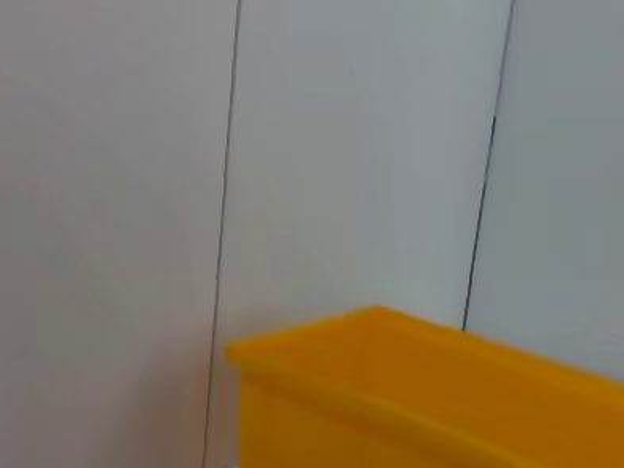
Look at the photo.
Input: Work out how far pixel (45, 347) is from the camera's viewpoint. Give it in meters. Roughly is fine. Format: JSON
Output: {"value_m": 0.49}
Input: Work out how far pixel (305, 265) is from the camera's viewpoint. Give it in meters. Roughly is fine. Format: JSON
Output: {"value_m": 0.69}
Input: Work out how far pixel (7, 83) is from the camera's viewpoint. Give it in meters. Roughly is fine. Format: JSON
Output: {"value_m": 0.43}
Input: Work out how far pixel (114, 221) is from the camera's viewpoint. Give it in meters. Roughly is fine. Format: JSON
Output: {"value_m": 0.51}
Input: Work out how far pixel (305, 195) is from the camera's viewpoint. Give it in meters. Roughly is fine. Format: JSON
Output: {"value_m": 0.67}
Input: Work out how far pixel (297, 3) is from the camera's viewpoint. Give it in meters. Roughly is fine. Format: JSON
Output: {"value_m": 0.61}
